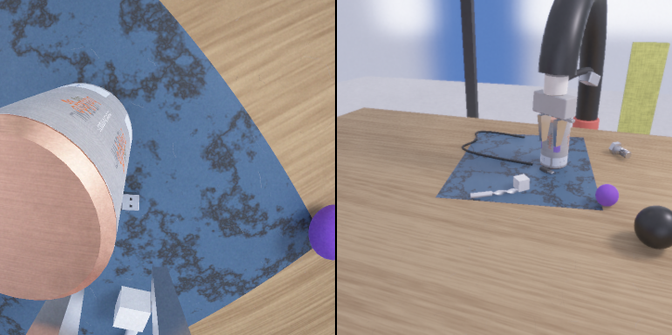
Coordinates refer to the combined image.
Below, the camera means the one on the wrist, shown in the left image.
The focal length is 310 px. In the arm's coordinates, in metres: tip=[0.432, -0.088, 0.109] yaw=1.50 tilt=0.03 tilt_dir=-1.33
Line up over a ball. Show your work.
Ball: pixel (334, 232)
Spot straight below the gripper: (126, 206)
Error right in the image: about 0.148 m
Error up in the image: about -0.003 m
Image right, in the arm's axes = (cos(yaw), sin(yaw)) = (cos(1.50), sin(1.50)) = (0.071, 0.997)
Image up, in the arm's axes = (-sin(yaw), cos(yaw)) = (-0.997, 0.071)
Move = error right * image right + error up * image up = 0.148 * (0.071, 0.997) + (-0.003) * (-0.997, 0.071) = (0.013, 0.147) m
Target = tip + move = (0.432, -0.088) + (0.013, 0.147) = (0.445, 0.059) m
Distance to move = sqrt(0.013^2 + 0.147^2) = 0.148 m
Lined up already (within 0.02 m)? 0.148 >= 0.02, so no
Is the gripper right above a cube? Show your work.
Cube: pixel (132, 309)
Spot straight below the gripper: (126, 206)
Error right in the image: about 0.005 m
Error up in the image: about -0.077 m
Image right, in the arm's axes = (cos(yaw), sin(yaw)) = (cos(1.50), sin(1.50)) = (0.071, 0.997)
Image up, in the arm's axes = (-sin(yaw), cos(yaw)) = (-0.997, 0.071)
Move = error right * image right + error up * image up = 0.005 * (0.071, 0.997) + (-0.077) * (-0.997, 0.071) = (0.077, 0.000) m
Target = tip + move = (0.432, -0.088) + (0.077, 0.000) = (0.509, -0.088) m
Distance to move = sqrt(0.077^2 + 0.000^2) = 0.077 m
Lined up (within 0.02 m)? 0.077 >= 0.02, so no
